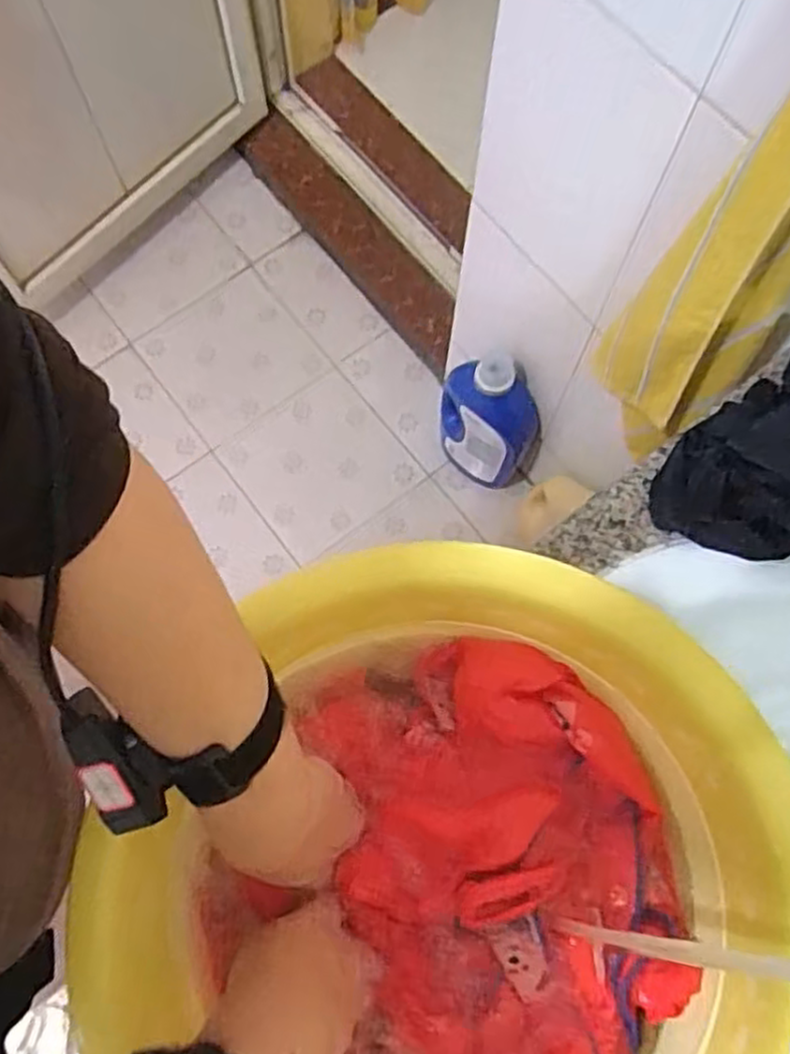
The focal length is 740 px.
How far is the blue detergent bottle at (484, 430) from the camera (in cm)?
126.9
